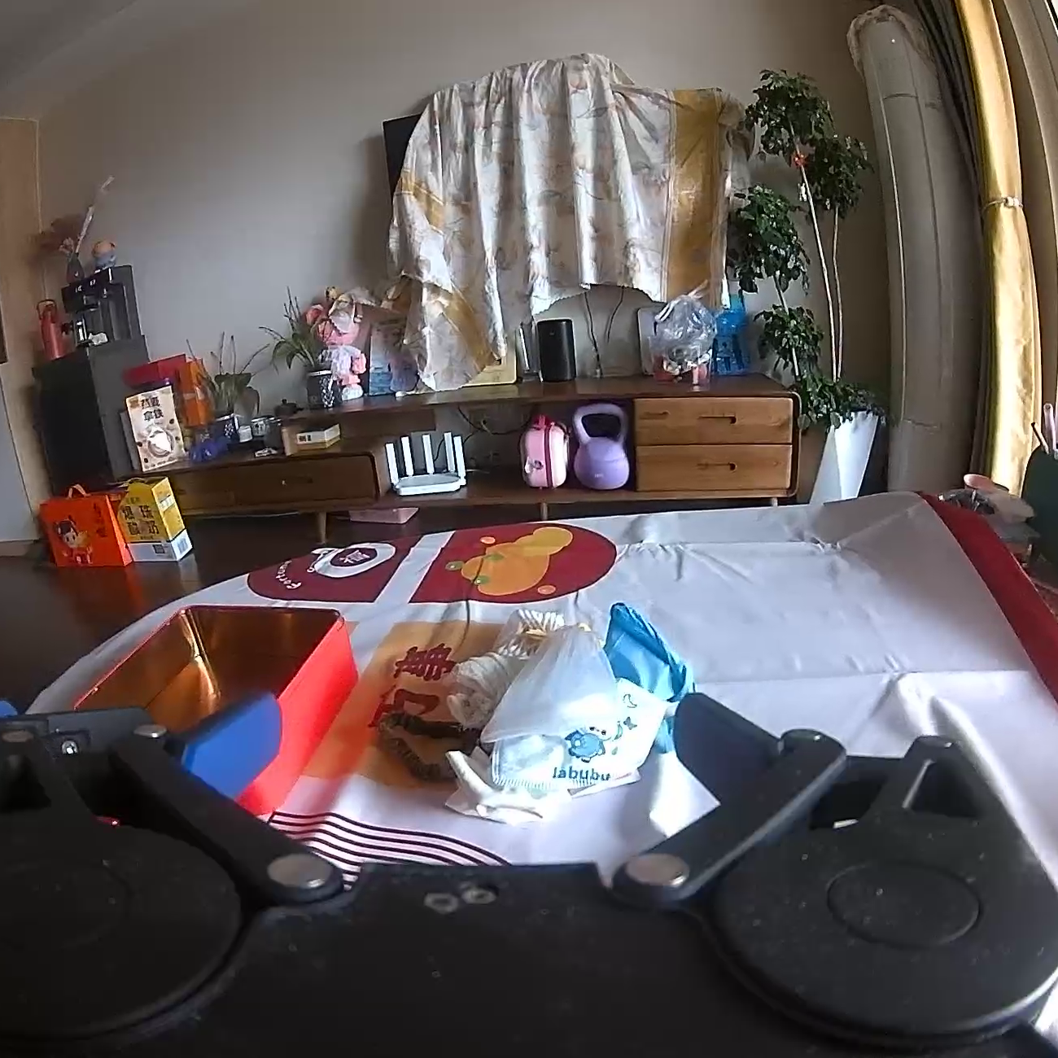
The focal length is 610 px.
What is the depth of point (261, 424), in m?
2.195
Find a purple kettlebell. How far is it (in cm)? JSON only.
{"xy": [600, 456], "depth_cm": 182.4}
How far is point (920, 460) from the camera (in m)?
1.541
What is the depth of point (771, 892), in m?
0.049
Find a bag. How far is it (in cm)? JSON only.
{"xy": [80, 523], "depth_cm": 214.9}
